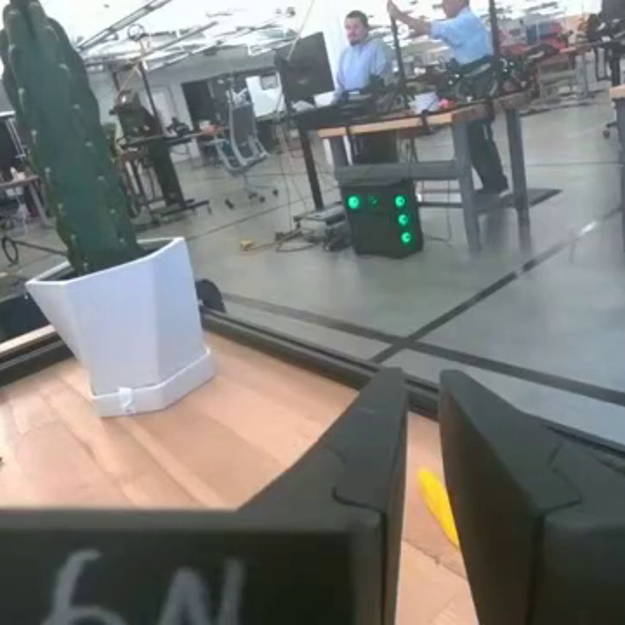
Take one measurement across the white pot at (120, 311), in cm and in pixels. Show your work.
Actual span: about 14.0 cm
Opposite edges: (107, 269), (146, 410)
Apparent span = sqrt((146 - 107)^2 + (410 - 269)^2) = 146 px
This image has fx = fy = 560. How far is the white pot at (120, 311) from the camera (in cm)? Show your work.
Depth = focal length * actual span / apparent span = 560 * 14.0 / 146 = 53.7 cm
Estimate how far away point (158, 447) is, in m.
0.475
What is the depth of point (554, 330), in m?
2.384
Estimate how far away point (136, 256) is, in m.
0.543
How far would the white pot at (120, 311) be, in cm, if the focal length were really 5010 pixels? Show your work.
Depth = focal length * actual span / apparent span = 5010 * 14.0 / 146 = 480.4 cm
